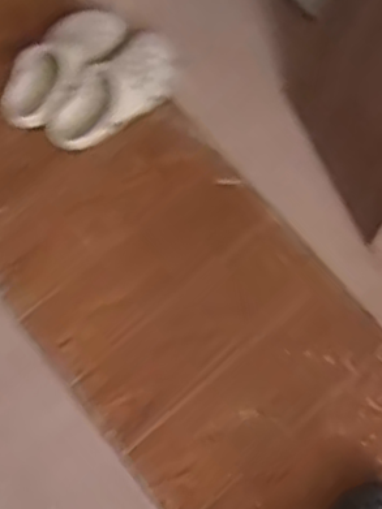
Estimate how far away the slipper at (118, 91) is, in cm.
156.9
